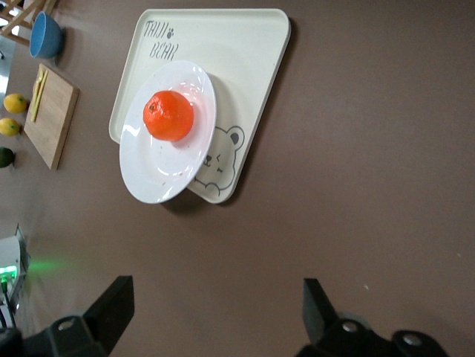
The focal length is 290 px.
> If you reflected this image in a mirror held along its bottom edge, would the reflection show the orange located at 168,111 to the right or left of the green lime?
right
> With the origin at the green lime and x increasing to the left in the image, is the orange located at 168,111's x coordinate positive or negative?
negative
